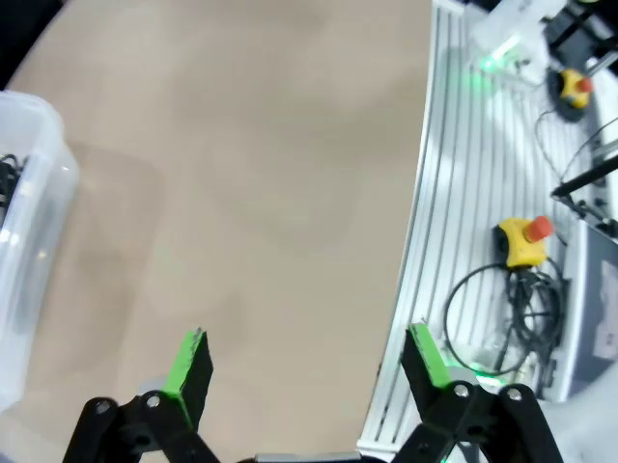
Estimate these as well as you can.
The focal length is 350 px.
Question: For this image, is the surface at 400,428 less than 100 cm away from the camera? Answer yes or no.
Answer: yes

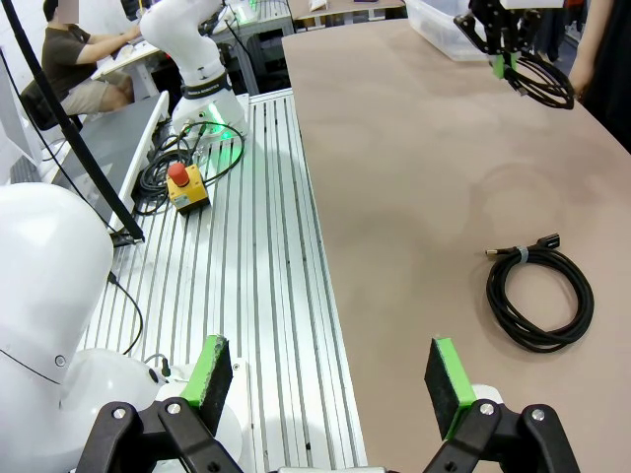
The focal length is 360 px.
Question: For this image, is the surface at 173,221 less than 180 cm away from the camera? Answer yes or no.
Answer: yes

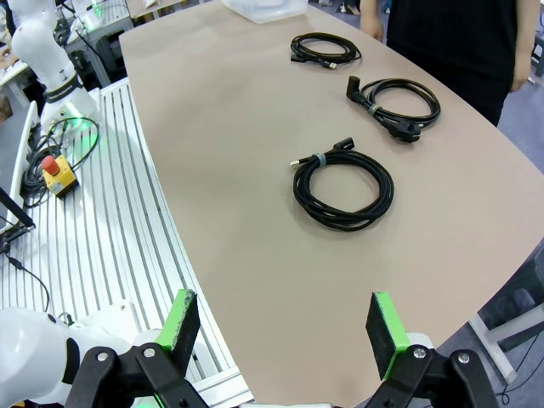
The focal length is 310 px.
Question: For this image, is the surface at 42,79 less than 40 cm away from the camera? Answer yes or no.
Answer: no

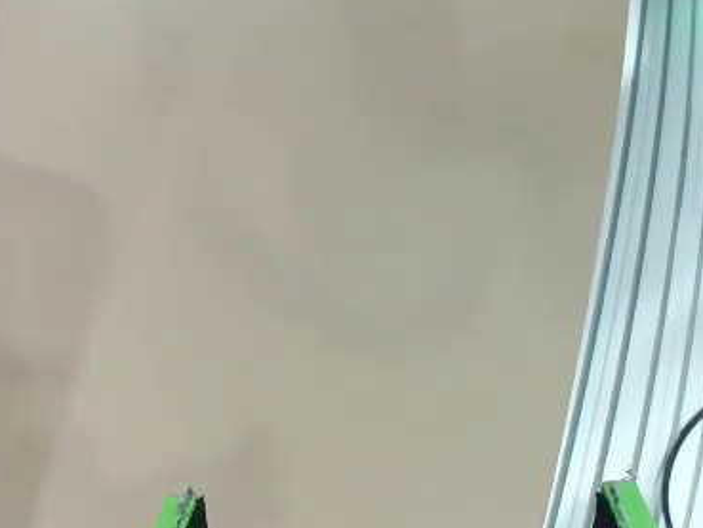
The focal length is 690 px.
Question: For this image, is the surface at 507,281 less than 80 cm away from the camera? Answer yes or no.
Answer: yes

